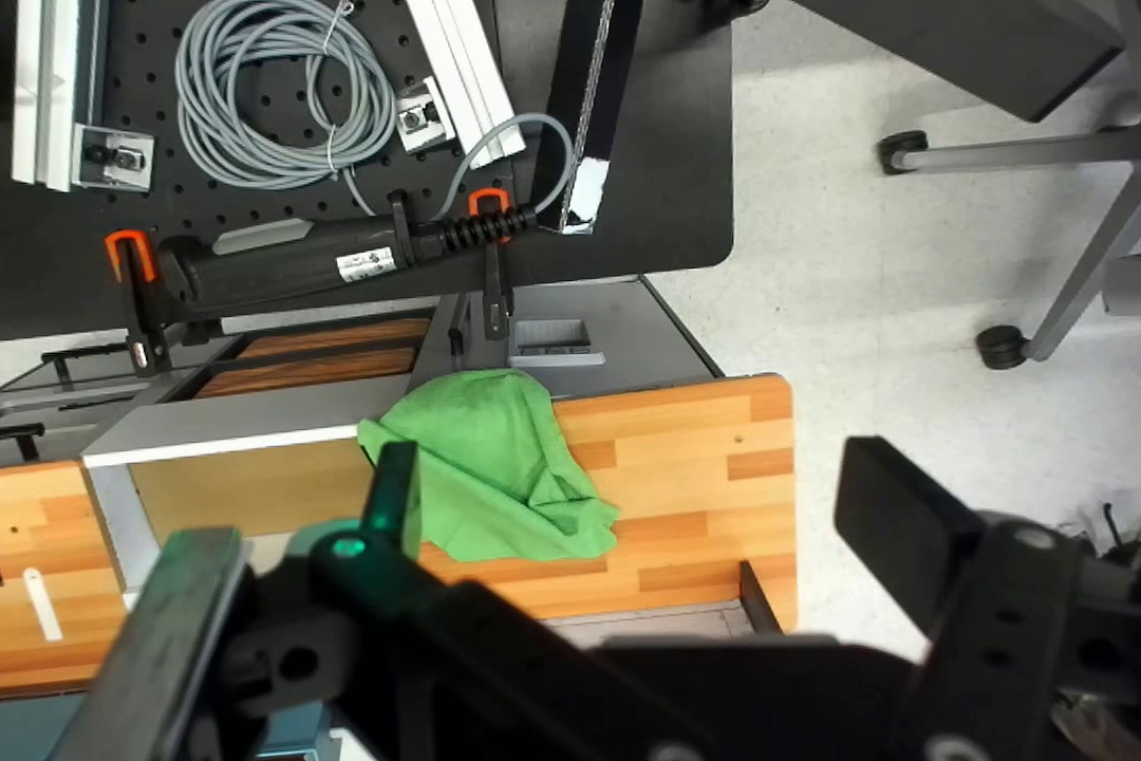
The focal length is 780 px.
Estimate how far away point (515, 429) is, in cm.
73.8
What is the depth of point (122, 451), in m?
0.828
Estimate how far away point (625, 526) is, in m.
0.780
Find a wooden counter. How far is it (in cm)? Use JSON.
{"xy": [693, 496], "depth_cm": 76.8}
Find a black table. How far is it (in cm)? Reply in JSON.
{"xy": [661, 212], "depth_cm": 56.5}
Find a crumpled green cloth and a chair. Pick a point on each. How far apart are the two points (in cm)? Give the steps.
Crumpled green cloth: at (487, 456), depth ~ 74.7 cm
Chair: at (1018, 155), depth ~ 103.7 cm
Offset across the image ~ 79.7 cm
Depth offset = 103.7 - 74.7 = 29.0 cm
Distance = sqrt(offset across the image**2 + depth offset**2) = sqrt(79.7**2 + 29.0**2) = 84.8 cm
